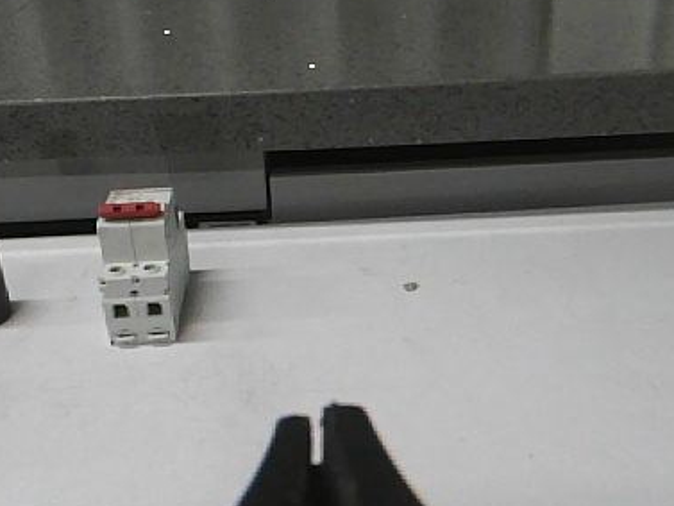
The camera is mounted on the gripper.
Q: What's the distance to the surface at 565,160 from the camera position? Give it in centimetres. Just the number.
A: 58.5
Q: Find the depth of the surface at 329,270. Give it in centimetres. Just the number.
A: 53.0
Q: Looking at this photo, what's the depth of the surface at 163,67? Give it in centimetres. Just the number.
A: 58.4
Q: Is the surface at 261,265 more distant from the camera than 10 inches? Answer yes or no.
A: yes
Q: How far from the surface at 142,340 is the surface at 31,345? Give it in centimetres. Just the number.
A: 6.1
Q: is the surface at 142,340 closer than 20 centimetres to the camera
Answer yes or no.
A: no
